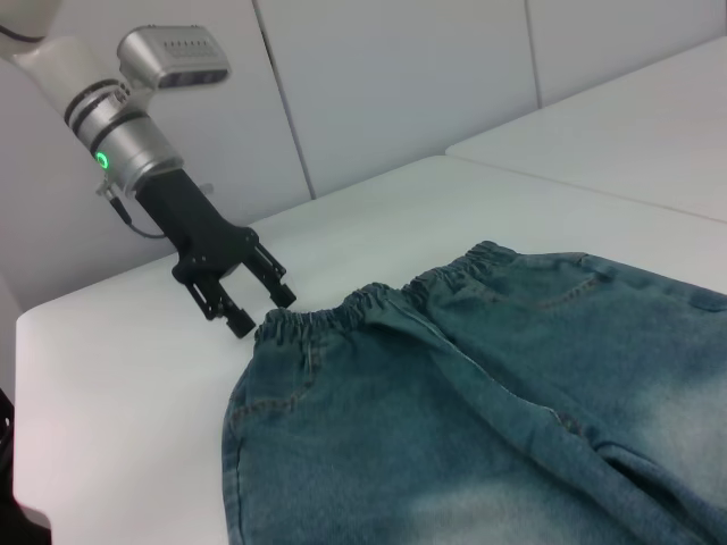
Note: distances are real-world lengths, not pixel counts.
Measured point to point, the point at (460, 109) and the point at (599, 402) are 686 mm apart.
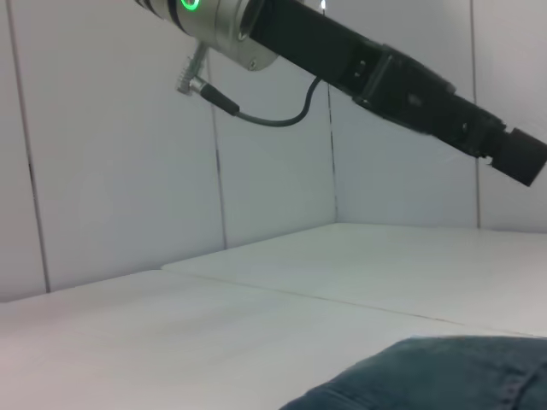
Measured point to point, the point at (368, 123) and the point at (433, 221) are 297 mm apart.
